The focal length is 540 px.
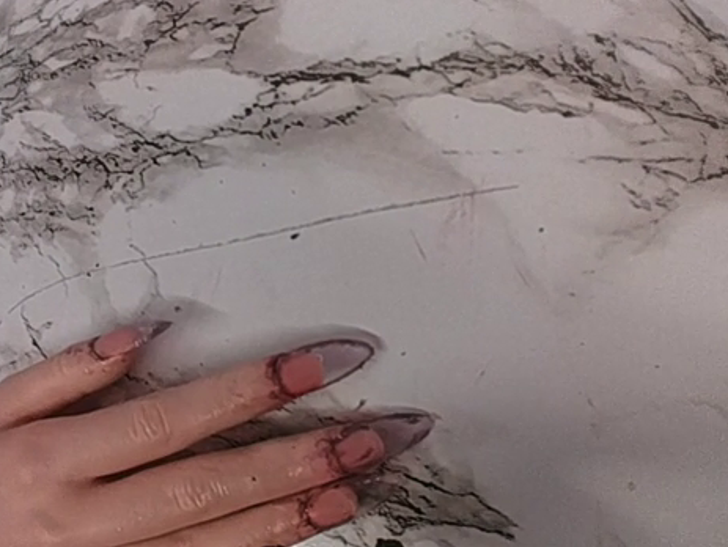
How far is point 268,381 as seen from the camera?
0.128 m

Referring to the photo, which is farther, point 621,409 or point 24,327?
point 24,327

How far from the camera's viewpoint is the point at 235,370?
0.428 feet

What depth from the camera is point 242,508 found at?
12.6 centimetres

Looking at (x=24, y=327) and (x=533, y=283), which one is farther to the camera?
(x=24, y=327)

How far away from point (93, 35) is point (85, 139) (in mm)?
51

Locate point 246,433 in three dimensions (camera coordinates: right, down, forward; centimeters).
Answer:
(-3.3, 4.4, 14.4)

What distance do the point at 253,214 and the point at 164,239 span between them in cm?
3.3

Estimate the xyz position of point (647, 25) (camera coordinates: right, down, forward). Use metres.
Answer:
(0.082, -0.071, 0.131)

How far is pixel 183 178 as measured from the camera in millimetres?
165

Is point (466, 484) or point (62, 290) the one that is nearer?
point (466, 484)

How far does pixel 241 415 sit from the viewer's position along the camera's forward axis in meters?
0.129

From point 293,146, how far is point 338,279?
0.042 metres

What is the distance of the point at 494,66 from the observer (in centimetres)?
14.2

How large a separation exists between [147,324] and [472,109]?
116 millimetres

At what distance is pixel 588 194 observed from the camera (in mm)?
129

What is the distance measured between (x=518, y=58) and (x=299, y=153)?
0.068 metres

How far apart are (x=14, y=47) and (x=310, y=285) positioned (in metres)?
0.205

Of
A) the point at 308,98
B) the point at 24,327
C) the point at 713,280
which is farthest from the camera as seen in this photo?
the point at 24,327

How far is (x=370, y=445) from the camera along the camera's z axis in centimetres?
12.7

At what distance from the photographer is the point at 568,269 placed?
0.128 m

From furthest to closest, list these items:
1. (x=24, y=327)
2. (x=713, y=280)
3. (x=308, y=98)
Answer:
(x=24, y=327) > (x=308, y=98) > (x=713, y=280)

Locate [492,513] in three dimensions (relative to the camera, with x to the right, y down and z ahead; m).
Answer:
(0.033, 0.059, 0.123)
